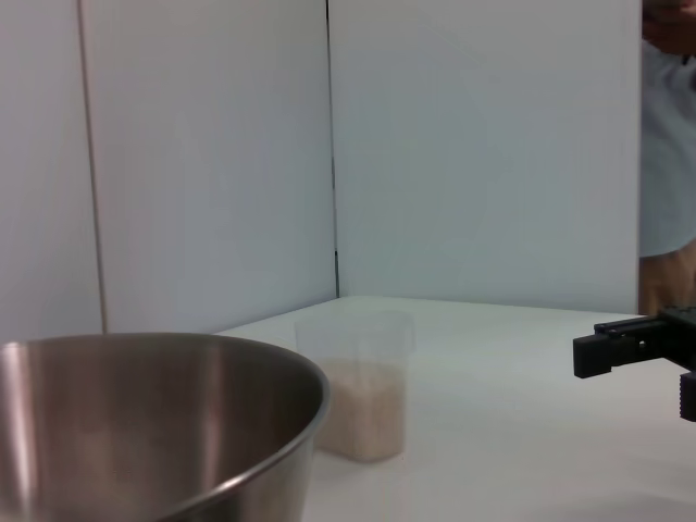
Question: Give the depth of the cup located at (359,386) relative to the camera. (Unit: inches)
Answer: 14.6

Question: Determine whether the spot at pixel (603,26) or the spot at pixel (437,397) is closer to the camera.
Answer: spot at pixel (437,397)

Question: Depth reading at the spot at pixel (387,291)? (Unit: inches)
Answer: 35.1

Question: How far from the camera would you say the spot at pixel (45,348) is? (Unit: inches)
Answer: 12.0

